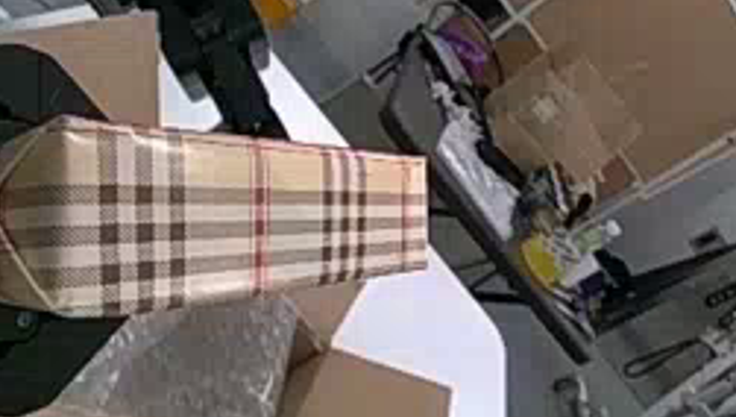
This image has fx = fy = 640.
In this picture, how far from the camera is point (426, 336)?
27.8 in.

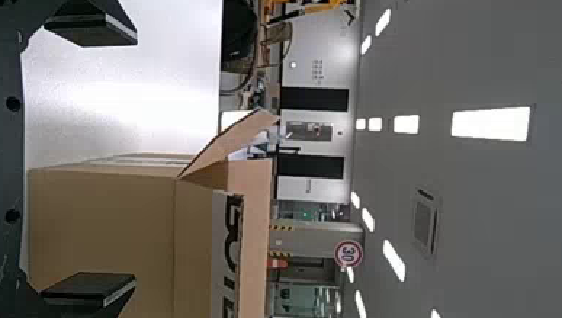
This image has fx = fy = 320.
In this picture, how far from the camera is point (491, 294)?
105.8 in.

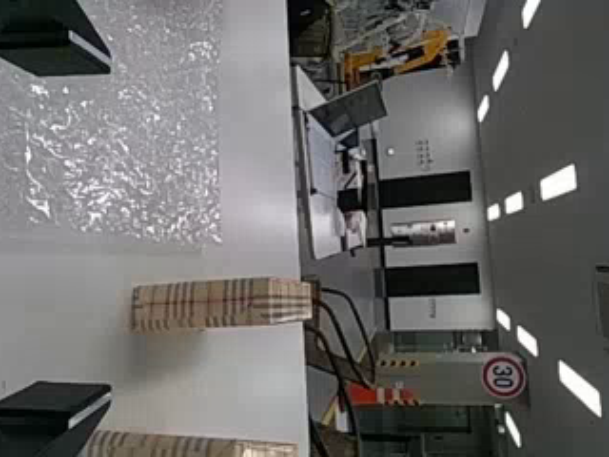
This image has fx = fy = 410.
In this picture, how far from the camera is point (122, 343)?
11.1 in.

